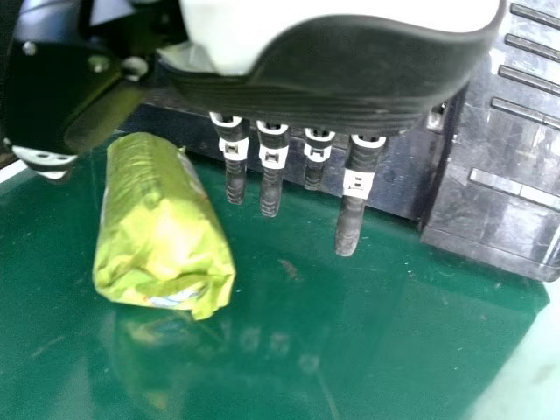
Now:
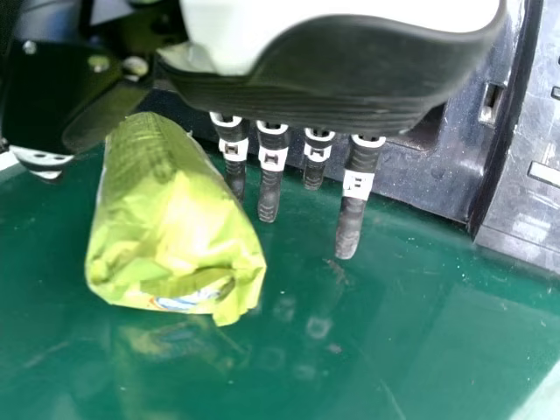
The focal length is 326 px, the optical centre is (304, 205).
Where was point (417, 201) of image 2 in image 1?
[372, 203]
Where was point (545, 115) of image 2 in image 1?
[484, 125]
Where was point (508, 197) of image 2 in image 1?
[450, 200]
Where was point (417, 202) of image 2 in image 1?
[373, 204]
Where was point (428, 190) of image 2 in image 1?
[381, 192]
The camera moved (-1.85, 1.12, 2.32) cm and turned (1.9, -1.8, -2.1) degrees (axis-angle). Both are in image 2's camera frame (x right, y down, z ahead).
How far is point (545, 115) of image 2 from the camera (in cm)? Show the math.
Match in image 1: (484, 125)
Lens distortion: too large to triangulate
Estimated depth: about 14.2 cm
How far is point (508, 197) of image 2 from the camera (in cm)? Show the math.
Match in image 1: (450, 200)
Lens distortion: too large to triangulate
Estimated depth: about 16.4 cm
